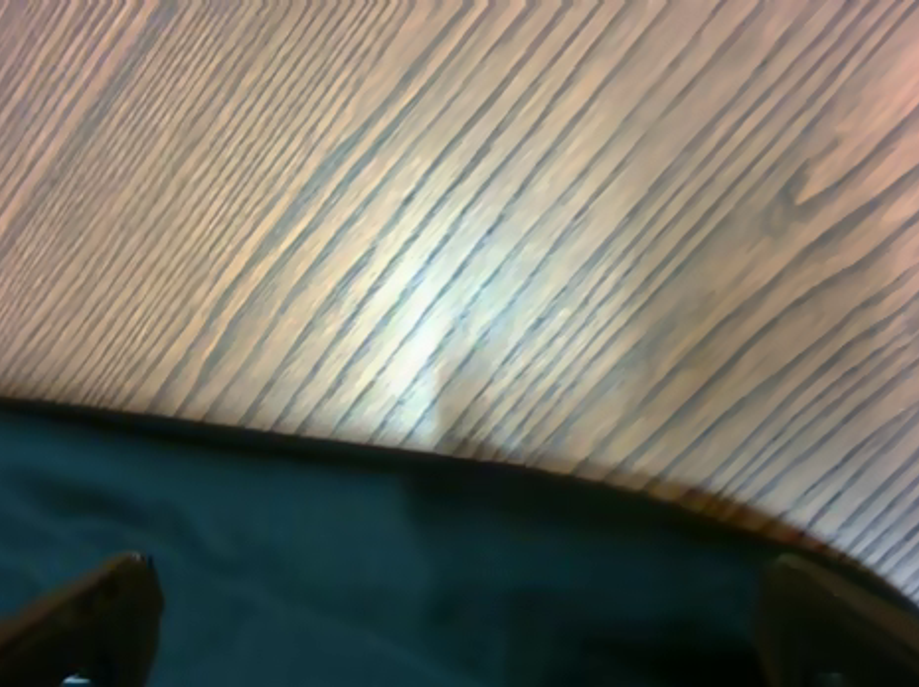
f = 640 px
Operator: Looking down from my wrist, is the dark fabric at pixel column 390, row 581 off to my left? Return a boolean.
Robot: True
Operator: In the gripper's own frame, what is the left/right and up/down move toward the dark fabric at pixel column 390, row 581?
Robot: Left 2.3 cm, down 9.3 cm
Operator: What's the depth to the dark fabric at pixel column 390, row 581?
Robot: 22.1 cm
